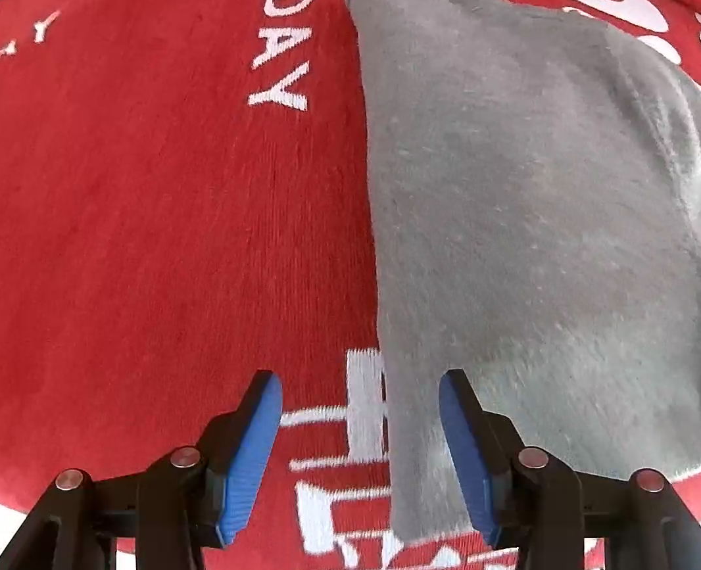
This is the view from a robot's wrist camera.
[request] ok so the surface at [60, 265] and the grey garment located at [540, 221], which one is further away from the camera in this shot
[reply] the surface at [60, 265]
